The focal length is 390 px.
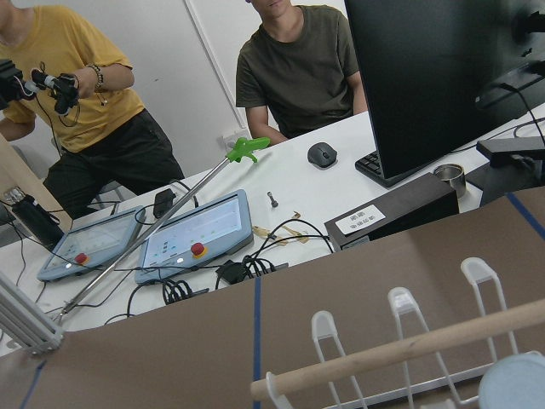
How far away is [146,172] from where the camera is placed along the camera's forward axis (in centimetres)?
162.3

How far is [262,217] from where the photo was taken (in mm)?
963

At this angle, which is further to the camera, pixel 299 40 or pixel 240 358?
pixel 299 40

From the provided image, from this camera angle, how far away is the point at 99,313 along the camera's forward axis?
0.904 metres

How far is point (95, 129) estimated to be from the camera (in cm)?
158.0

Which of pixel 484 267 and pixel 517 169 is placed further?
pixel 517 169

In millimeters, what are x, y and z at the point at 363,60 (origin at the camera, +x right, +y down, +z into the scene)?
(124, -198, 543)

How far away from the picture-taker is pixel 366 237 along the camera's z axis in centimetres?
68.5

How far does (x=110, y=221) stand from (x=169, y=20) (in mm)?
1430

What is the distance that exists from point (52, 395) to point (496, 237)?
0.690 m

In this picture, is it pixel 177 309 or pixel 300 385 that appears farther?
pixel 177 309

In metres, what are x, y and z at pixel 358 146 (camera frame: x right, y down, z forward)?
(0.228, -0.154, 1.064)

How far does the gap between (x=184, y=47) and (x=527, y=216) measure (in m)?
2.114

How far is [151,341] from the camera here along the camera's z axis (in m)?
0.616

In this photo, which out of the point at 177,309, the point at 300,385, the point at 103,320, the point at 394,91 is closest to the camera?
the point at 300,385

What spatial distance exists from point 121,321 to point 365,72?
56.7 centimetres

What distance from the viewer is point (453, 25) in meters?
0.551

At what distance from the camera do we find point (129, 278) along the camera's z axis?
968mm

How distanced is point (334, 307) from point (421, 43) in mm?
387

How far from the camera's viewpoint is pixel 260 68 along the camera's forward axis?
1.483 metres

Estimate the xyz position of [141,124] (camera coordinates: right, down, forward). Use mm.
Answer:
(-548, -326, 1637)

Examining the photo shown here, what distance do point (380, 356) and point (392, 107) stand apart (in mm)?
423

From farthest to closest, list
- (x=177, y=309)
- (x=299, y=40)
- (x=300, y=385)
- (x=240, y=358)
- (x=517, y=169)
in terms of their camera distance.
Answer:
(x=299, y=40) → (x=517, y=169) → (x=177, y=309) → (x=240, y=358) → (x=300, y=385)
